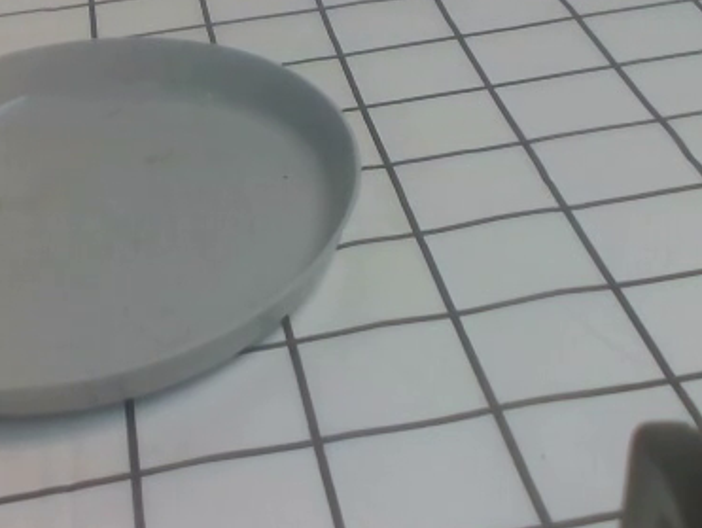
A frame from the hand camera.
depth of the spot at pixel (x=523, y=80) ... 47.6cm
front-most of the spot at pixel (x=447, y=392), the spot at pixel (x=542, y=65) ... the spot at pixel (x=447, y=392)
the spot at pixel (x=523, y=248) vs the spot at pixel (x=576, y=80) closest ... the spot at pixel (x=523, y=248)
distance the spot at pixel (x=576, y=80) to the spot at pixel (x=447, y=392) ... 19.1cm
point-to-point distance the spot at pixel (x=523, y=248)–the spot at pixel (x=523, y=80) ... 11.4cm
